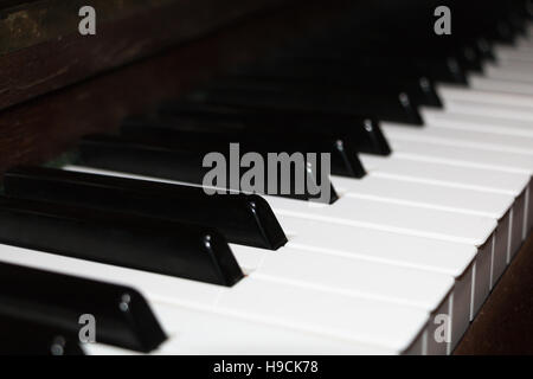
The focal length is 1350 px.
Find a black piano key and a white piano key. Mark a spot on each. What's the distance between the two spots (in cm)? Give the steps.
Black piano key: pixel (153, 203), depth ≈ 37.9 cm
White piano key: pixel (374, 216), depth ≈ 39.0 cm
Difference in the image plane ≈ 6.3 cm
Depth difference = 39.0 − 37.9 = 1.1 cm
Distance = √(difference in the image plane² + depth difference²) = √(6.3² + 1.1²) = 6.4 cm
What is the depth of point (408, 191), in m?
0.410
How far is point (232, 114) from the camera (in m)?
0.477
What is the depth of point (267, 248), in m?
0.368
